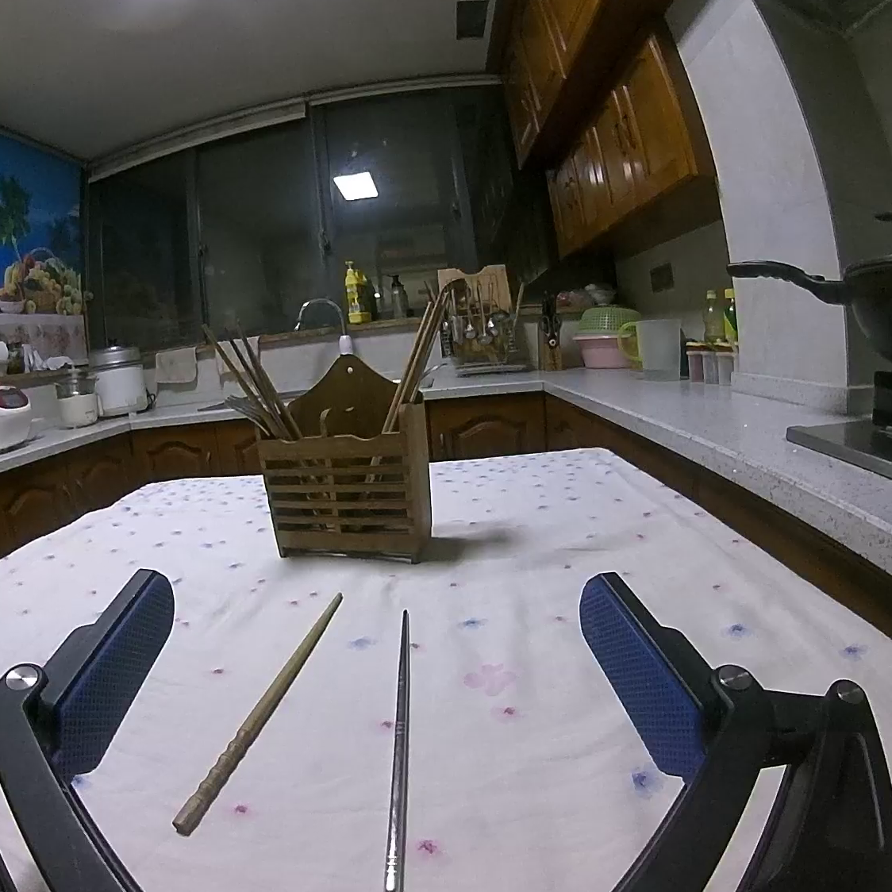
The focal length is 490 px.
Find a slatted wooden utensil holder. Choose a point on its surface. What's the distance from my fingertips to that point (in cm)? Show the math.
Where the fingertips would meet: at (378, 567), depth ~ 12.9 cm
Slatted wooden utensil holder: at (347, 487), depth ~ 42.4 cm
Forward = object depth - fingertip depth = 42.4 - 12.9 = 29.5 cm
Right of the fingertips ~ -2.4 cm
Down from the fingertips ~ 1.2 cm
Straight-line distance = sqrt(forward**2 + right**2 + down**2) = sqrt(29.5**2 + (-2.4)**2 + 1.2**2) = 29.6 cm
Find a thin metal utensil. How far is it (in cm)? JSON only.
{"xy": [396, 841], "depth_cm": 14.2}
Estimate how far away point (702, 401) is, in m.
0.729
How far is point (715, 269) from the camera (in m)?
1.124
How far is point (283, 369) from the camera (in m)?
2.053
